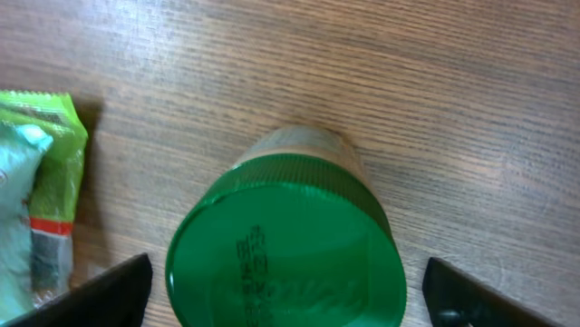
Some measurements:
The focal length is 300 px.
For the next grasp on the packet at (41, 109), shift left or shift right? left
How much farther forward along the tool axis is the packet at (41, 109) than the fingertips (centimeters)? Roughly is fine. approx. 8 centimeters
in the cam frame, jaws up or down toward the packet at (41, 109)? up
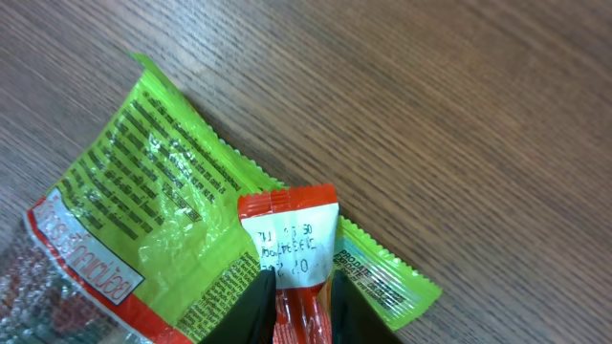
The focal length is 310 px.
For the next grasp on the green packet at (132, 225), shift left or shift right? left
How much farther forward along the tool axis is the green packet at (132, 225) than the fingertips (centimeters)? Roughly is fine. approx. 2 centimeters
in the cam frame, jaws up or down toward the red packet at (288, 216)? up
